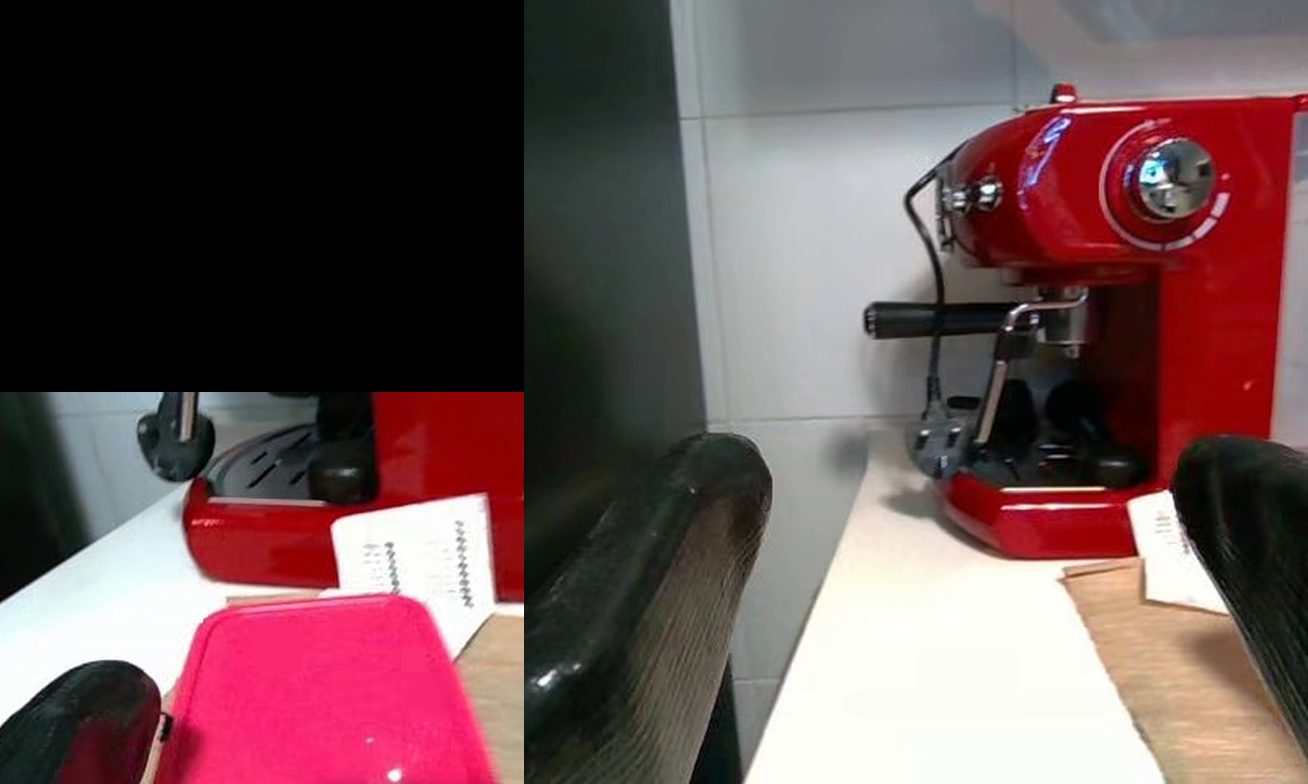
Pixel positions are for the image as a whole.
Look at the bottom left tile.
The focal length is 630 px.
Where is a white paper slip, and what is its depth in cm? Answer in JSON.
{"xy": [416, 560], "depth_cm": 28.2}
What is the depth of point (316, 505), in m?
0.314
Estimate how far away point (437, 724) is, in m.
0.121
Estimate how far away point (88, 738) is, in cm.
7.6
